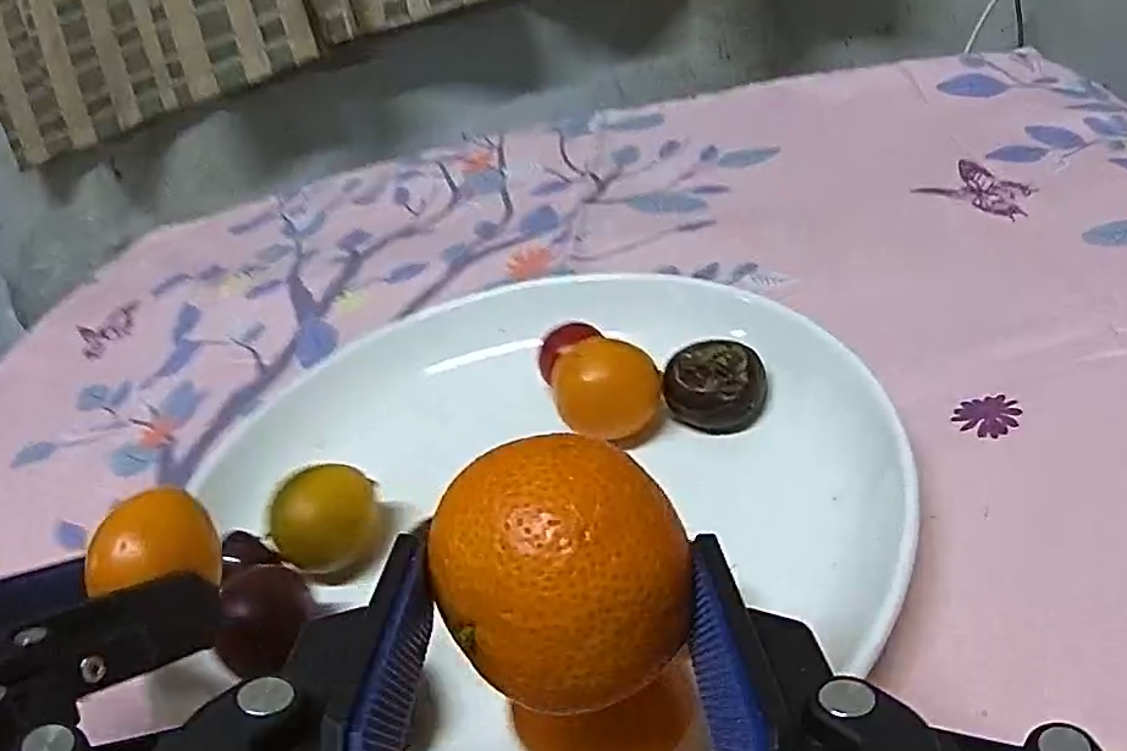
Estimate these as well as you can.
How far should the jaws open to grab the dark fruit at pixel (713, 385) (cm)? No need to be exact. A grasp on the dark fruit at pixel (713, 385) requires a jaw opening of about 4cm.
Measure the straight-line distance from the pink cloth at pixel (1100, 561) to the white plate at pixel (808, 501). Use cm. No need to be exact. The distance of the pink cloth at pixel (1100, 561) from the white plate at pixel (808, 501) is about 10cm.
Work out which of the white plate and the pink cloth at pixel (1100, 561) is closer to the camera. Measured from the camera, the closer of the white plate and the pink cloth at pixel (1100, 561) is the pink cloth.
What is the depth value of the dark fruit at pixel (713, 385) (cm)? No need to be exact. The depth of the dark fruit at pixel (713, 385) is 26cm.
